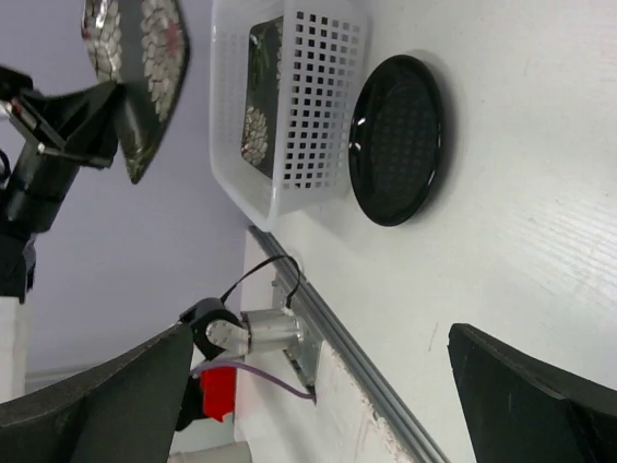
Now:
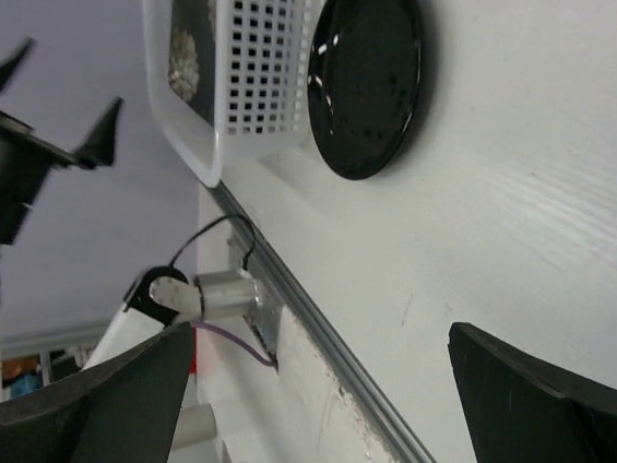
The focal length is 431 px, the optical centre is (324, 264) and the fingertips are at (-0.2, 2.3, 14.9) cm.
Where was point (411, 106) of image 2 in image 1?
[433, 166]
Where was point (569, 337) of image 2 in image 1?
[566, 352]
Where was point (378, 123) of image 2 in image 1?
[407, 179]
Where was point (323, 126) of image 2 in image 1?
[361, 182]
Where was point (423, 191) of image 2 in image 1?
[444, 235]
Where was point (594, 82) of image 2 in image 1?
[572, 149]
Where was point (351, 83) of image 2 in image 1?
[384, 147]
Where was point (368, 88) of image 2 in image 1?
[399, 152]
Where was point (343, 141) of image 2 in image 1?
[378, 194]
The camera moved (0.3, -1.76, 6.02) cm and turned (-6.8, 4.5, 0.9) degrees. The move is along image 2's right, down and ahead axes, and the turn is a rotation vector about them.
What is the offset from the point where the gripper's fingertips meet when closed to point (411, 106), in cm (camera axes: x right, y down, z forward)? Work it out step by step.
Match in image 1: (433, 166)
Lens distortion: small
Without the rotation = (433, 166) rotated by (6.8, -4.5, -0.9) degrees = (399, 111)
Parallax in x = 399 − 411 = -12 px
Pixels from centre = 399 − 324 = 75 px
Depth = (focal length × move right − pixels from centre × move ahead) / parallax = (431 × 0.3 − 75 × 6.02) / (-12) = (129.3 − 451.5) / (-12) = -322.2 / (-12) = 26.8 cm
Right of the camera = (x − centre x) × depth / focal length = (411 − 324) × 26.8 / 431 = 5.4 cm
Down from the camera = (y − centre y) × depth / focal length = (106 − 264) × 26.8 / 431 = -9.8 cm
Offset = (right, down, depth) − fingertips = (5.4, -9.8, 26.8) − (-0.2, 2.3, 14.9) = (5.6, -12.1, 11.9) cm
Between the fingers? no
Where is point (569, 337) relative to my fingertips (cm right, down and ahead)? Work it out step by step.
Match in image 1: (566, 352)
Lens distortion: small
Without the rotation = (566, 352) rotated by (6.8, -4.5, -0.9) degrees = (521, 294)
Parallax in x = 521 − 569 = -48 px
Pixels from centre = 521 − 324 = 197 px
Depth = (focal length × move right − pixels from centre × move ahead) / parallax = (431 × 0.3 − 197 × 6.02) / (-48) = (129.3 − 1185.94) / (-48) = -1056.64 / (-48) = 22.0 cm
Right of the camera = (x − centre x) × depth / focal length = (569 − 324) × 22.0 / 431 = 12.5 cm
Down from the camera = (y − centre y) × depth / focal length = (337 − 264) × 22.0 / 431 = 3.7 cm
Offset = (right, down, depth) − fingertips = (12.5, 3.7, 22.0) − (-0.2, 2.3, 14.9) = (12.7, 1.4, 7.1) cm
Between the fingers? no
